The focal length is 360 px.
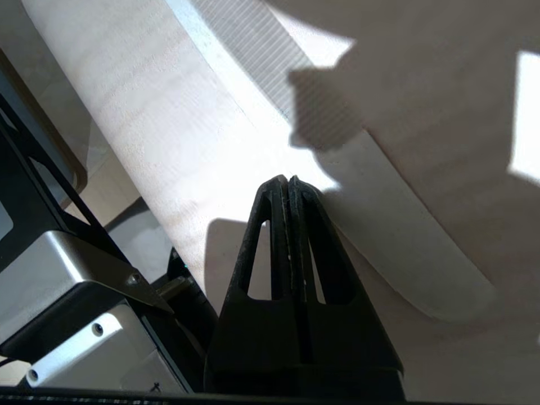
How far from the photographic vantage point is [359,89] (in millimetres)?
110

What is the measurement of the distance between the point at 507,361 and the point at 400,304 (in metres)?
0.03

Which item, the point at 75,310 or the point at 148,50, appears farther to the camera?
the point at 75,310

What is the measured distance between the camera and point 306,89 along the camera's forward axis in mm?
115

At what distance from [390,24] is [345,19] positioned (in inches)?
0.51

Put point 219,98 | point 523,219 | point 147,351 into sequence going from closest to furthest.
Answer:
1. point 523,219
2. point 219,98
3. point 147,351

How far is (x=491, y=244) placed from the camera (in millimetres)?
106

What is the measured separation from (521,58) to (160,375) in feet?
0.99

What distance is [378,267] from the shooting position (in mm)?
119

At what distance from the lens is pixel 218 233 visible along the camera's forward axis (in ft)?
0.46

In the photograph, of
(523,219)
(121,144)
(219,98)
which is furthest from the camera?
(121,144)

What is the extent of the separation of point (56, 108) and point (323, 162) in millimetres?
1173

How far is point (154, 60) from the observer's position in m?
0.13

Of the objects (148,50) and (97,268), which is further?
(97,268)

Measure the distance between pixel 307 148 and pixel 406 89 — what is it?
33mm

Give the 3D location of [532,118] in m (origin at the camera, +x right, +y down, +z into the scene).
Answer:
(0.068, -0.022, 0.097)

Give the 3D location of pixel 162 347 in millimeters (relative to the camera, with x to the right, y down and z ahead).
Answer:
(-91, 122, 302)

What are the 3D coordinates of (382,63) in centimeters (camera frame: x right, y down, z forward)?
(3.3, -4.0, 10.6)

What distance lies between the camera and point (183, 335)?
1.092ft

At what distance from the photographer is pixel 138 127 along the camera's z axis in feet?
0.47

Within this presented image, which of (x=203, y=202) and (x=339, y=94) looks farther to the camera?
(x=203, y=202)

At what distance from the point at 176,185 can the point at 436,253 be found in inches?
3.76

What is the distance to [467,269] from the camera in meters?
0.11
